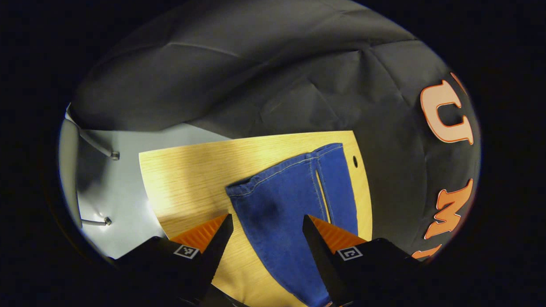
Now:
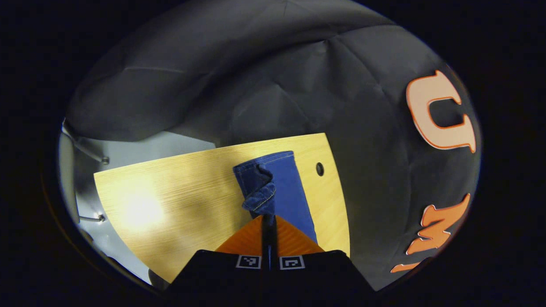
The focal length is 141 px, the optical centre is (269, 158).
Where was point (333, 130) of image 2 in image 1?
[360, 129]
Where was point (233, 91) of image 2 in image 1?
[269, 87]
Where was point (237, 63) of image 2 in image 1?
[288, 59]
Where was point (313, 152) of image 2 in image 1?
[350, 146]
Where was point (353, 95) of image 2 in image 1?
[379, 99]
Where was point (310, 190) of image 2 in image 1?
[353, 179]
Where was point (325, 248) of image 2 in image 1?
[360, 235]
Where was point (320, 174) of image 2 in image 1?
[356, 165]
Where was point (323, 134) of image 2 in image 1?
[351, 131]
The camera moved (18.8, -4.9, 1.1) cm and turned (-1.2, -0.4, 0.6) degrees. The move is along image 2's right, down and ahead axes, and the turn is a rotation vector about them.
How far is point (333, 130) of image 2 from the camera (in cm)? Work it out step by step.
Same point in image 1: (360, 129)
Lens distortion: too large to triangulate
Depth ≈ 60.4 cm
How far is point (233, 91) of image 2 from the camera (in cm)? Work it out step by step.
Same point in image 1: (269, 87)
Lens distortion: too large to triangulate
Depth ≈ 64.4 cm
